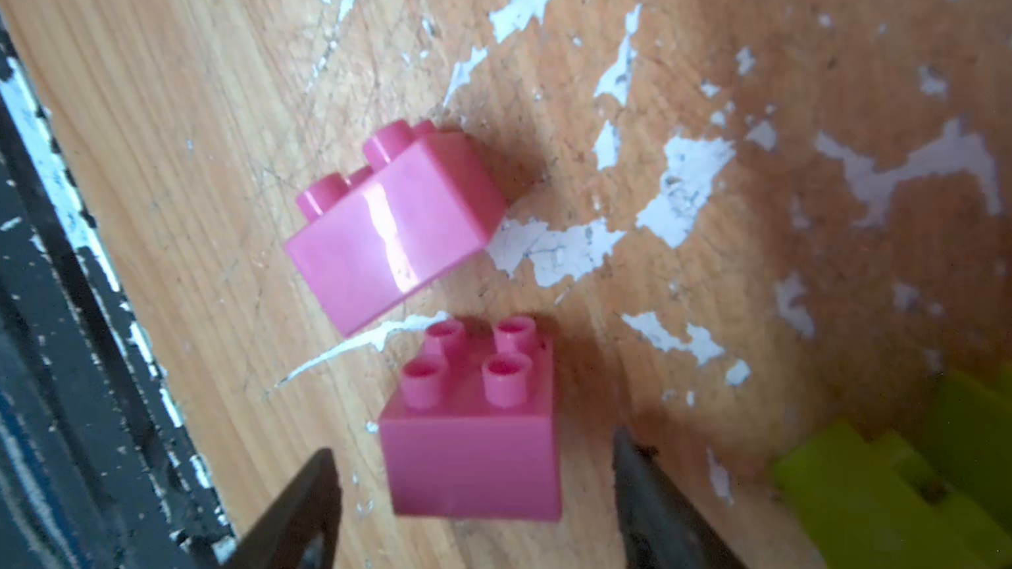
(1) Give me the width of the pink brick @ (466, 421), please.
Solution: Something like 3.2 cm.
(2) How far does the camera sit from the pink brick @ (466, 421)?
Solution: It's 7.8 cm away.
